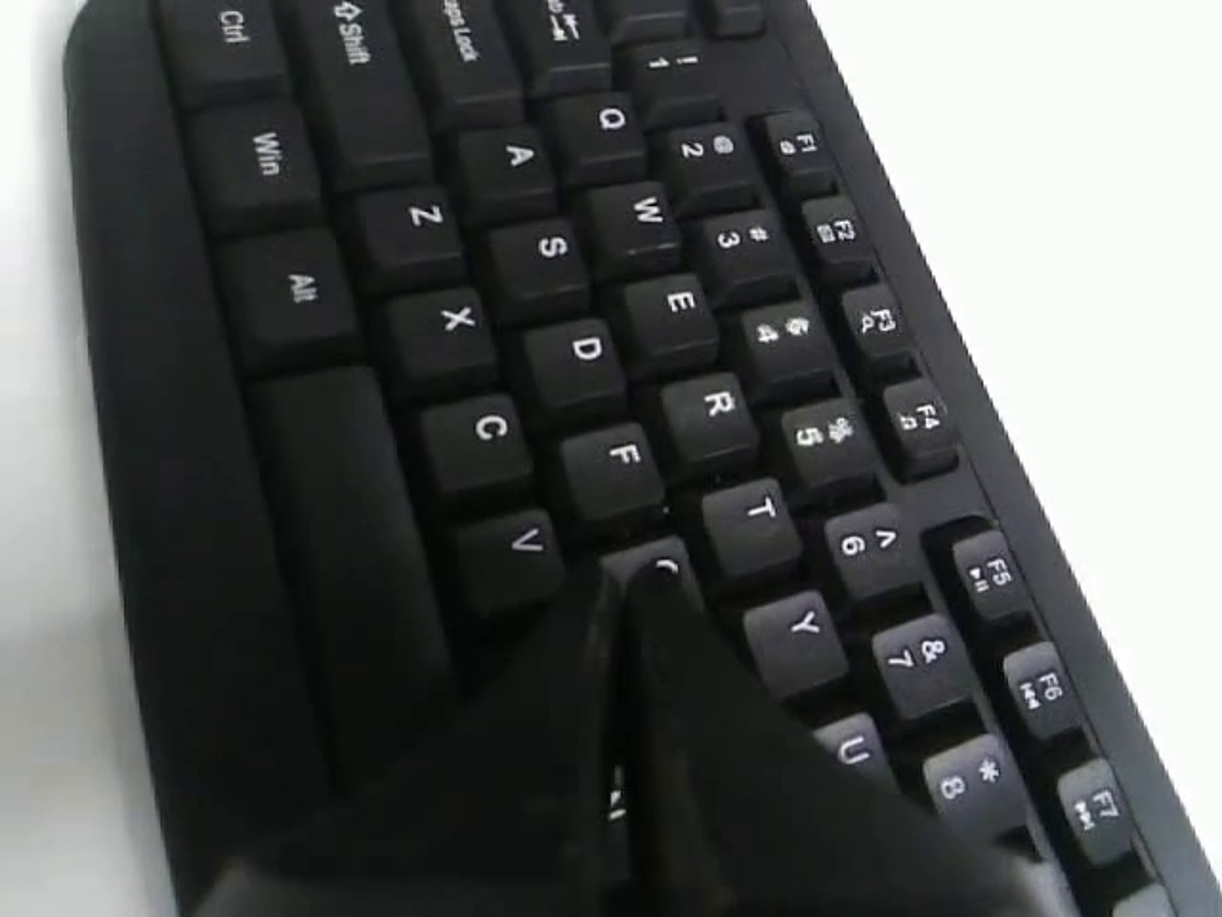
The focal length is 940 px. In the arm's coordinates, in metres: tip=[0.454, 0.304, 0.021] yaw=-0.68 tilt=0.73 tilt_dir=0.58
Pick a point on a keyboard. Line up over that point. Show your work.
Keyboard: at (482, 297)
Where the gripper would land: (591, 691)
Gap right in the picture ~ -0.018 m
Gap up in the picture ~ 0.061 m
Picture right, in the arm's axes = (cos(yaw), sin(yaw)) = (cos(-0.68), sin(-0.68)) = (0.778, -0.629)
Picture up, in the arm's axes = (-sin(yaw), cos(yaw)) = (0.629, 0.778)
Move = gap right * picture right + gap up * picture up = -0.018 * (0.778, -0.629) + 0.061 * (0.629, 0.778) = (0.024, 0.059) m
Target = tip + move = (0.454, 0.304) + (0.024, 0.059) = (0.478, 0.363) m
Distance to move = sqrt(0.024**2 + 0.059**2) = 0.064 m
Already lined up (within 0.02 m)? 0.064 >= 0.02, so no
